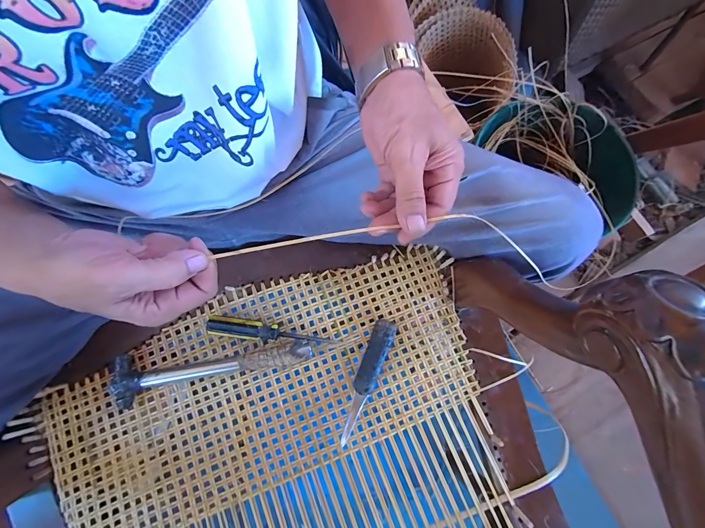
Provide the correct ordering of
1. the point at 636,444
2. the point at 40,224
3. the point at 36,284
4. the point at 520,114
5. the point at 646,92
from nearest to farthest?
1. the point at 36,284
2. the point at 40,224
3. the point at 520,114
4. the point at 636,444
5. the point at 646,92

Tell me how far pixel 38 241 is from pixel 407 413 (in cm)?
39.0

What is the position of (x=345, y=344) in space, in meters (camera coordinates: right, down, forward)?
(-0.009, 0.103, 0.394)

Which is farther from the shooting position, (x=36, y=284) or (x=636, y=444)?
(x=636, y=444)

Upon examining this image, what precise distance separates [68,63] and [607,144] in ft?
2.498

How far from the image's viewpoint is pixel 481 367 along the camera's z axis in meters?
0.392

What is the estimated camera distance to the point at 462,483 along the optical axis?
0.359 m

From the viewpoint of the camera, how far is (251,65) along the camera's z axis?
20.4 cm

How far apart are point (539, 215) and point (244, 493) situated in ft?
1.468

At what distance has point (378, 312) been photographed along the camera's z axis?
405 millimetres

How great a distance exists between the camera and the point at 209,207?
315 mm

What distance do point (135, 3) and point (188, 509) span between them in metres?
0.461

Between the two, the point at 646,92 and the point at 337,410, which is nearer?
the point at 337,410

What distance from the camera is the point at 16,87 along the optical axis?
7.55 inches

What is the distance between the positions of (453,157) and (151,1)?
22.5 centimetres

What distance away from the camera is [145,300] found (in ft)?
0.791

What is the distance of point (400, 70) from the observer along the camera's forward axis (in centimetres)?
24.5

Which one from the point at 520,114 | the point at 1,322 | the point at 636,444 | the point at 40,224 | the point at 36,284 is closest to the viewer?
the point at 36,284

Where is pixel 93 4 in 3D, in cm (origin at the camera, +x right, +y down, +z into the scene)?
(-13.9, -14.0, 16.6)

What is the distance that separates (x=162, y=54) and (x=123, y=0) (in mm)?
37

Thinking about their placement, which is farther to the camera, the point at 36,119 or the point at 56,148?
the point at 56,148

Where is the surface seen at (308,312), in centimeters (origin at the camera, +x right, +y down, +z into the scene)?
(-5.8, 6.3, 40.3)

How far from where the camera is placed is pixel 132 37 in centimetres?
19.1
